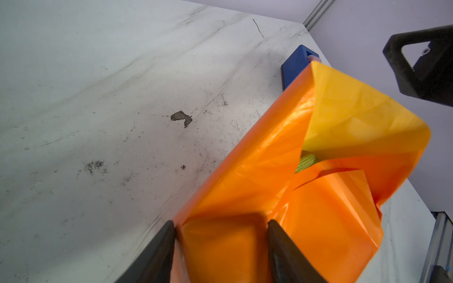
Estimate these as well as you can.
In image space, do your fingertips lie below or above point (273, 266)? In the picture, the fingertips are above point (273, 266).
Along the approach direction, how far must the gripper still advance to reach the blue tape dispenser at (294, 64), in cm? The blue tape dispenser at (294, 64) is 34.8 centimetres ahead.
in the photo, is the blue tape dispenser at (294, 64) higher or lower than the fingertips In the photo, the blue tape dispenser at (294, 64) appears higher than the fingertips.
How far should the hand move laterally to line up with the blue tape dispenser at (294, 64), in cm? Close to 17.1 centimetres to the right.
